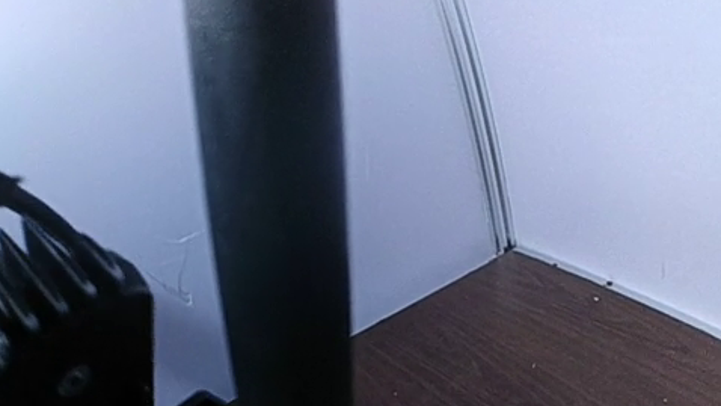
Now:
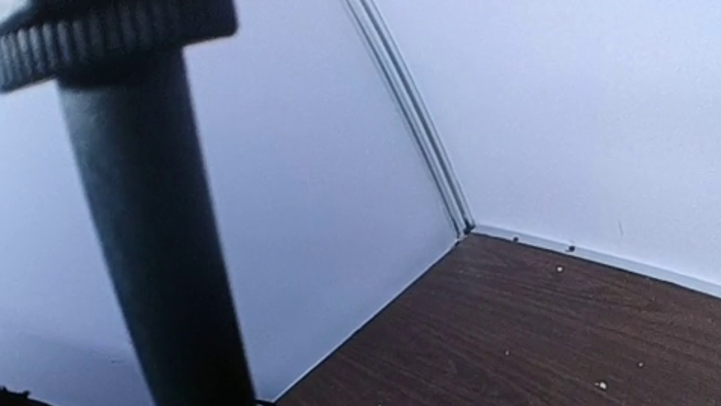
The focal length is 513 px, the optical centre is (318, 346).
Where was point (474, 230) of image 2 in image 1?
[515, 249]
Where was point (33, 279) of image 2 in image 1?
[74, 191]
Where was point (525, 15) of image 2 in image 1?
[613, 45]
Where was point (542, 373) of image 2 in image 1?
[566, 391]
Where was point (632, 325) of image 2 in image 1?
[661, 363]
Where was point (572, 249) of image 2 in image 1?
[610, 284]
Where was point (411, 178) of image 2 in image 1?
[464, 185]
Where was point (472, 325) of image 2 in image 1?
[502, 334]
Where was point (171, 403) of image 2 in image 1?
on the gripper
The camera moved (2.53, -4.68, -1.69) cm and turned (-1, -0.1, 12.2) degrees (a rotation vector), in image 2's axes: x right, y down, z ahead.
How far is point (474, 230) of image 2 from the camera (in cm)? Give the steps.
In image 1: (515, 249)
Lens distortion: too large to triangulate
Depth ~ 80.7 cm
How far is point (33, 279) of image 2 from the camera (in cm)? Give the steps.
In image 1: (74, 191)
Lens distortion: too large to triangulate
Depth ~ 55.8 cm
